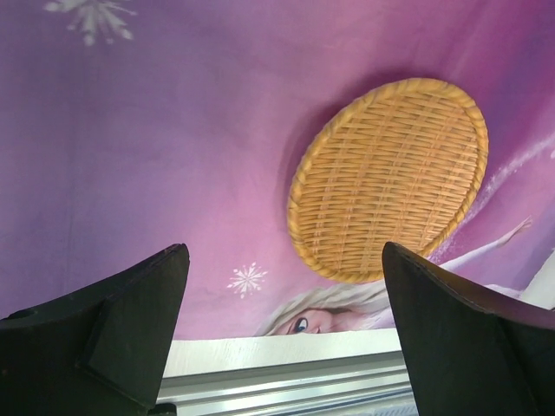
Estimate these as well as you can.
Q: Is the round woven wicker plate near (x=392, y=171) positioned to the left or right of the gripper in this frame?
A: right
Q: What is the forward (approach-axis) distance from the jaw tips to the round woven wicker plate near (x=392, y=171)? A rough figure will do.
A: about 5 inches
